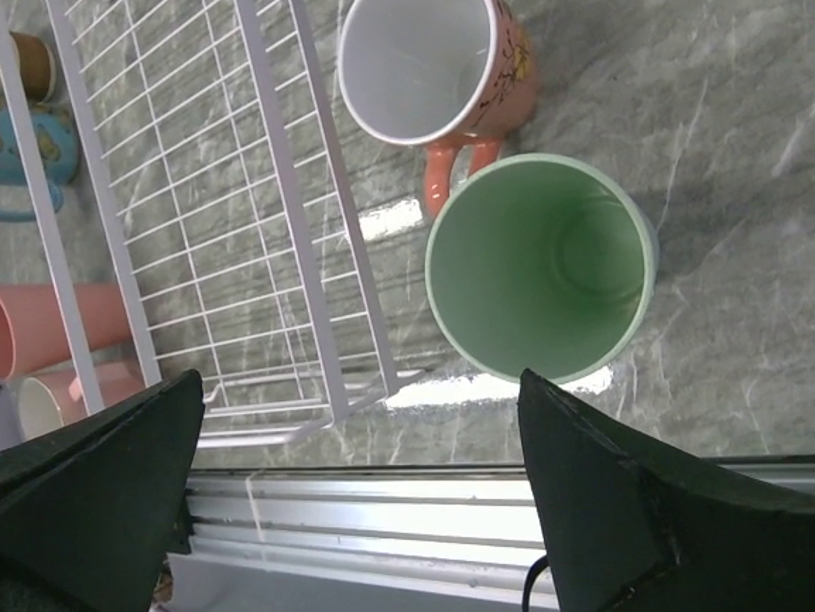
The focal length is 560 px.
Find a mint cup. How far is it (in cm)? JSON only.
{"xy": [543, 270], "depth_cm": 31.3}
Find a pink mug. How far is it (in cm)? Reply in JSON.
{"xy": [430, 64], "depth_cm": 31.5}
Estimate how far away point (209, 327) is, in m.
0.52
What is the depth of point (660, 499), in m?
0.07
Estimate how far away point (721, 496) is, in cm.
6.7
